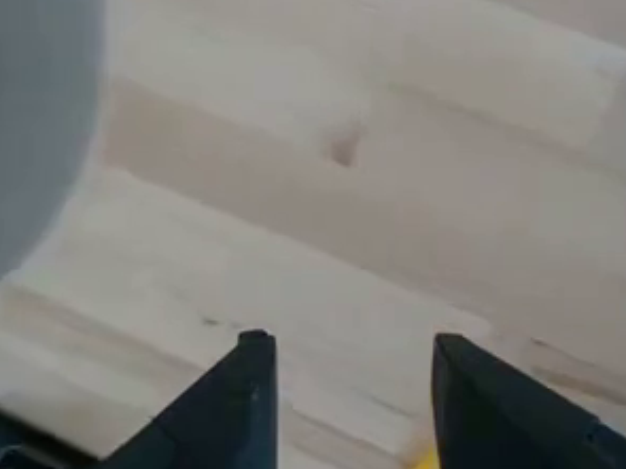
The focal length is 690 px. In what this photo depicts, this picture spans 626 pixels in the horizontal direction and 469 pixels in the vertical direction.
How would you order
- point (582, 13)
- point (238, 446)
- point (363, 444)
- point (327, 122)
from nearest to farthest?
point (238, 446), point (582, 13), point (327, 122), point (363, 444)

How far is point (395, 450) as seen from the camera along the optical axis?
0.386 metres

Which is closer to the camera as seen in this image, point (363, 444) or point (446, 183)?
point (446, 183)

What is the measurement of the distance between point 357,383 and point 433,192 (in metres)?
0.115

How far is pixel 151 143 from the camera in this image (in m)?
0.370

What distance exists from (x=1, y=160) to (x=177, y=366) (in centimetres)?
15.7

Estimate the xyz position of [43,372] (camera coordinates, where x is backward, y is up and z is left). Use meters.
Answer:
(-0.426, -0.087, 0.170)

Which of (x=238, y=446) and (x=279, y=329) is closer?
(x=238, y=446)

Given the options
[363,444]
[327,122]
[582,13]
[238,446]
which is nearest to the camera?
[238,446]

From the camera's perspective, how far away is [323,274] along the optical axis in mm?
368

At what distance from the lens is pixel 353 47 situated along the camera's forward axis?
1.101 feet

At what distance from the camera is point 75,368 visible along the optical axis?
41.9 centimetres

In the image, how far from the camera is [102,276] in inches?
15.66

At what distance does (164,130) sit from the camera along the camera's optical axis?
36.7 centimetres

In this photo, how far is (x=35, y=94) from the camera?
376mm

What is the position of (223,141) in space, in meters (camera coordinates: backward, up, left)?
(-0.361, 0.049, 0.047)

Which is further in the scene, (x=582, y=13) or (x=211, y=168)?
(x=211, y=168)

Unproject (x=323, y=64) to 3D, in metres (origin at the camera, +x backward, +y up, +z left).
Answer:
(-0.340, 0.084, -0.005)

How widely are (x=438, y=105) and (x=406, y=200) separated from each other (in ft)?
0.162

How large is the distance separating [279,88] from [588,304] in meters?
0.187

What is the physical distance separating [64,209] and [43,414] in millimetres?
142

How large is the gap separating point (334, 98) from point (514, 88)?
0.281 feet

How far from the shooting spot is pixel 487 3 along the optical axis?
31.8 cm
